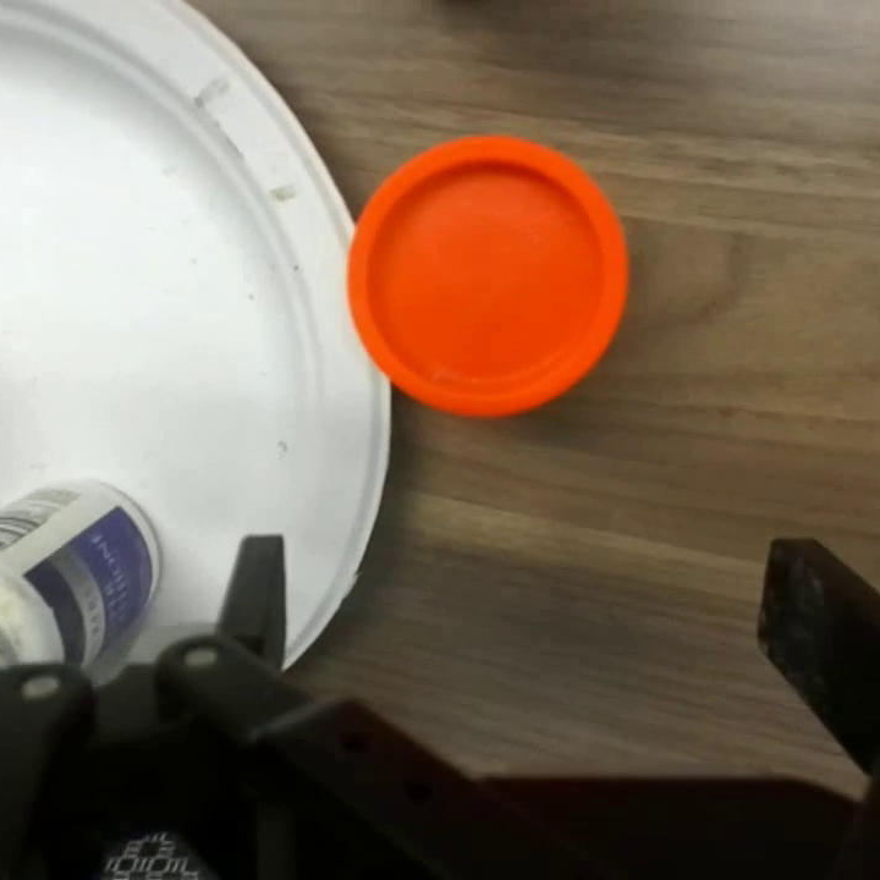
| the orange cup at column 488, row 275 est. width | 5.1 cm |
